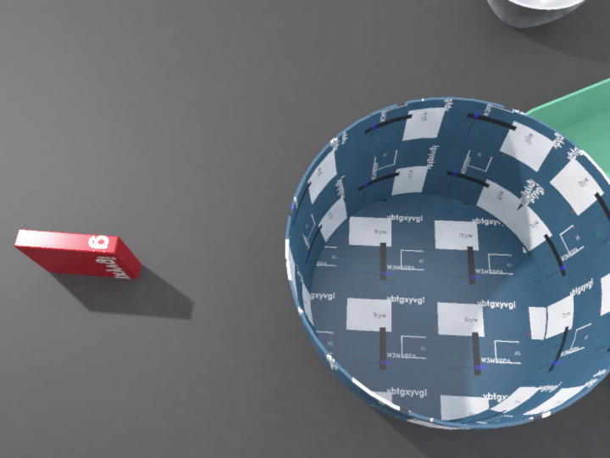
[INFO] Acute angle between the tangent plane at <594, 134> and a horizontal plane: 0°
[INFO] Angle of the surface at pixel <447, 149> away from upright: 6°
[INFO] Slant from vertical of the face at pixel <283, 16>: 90°
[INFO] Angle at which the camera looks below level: 67°
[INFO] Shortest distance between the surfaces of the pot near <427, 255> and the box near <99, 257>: 12.6 cm
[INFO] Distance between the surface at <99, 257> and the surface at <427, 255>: 24.5 cm
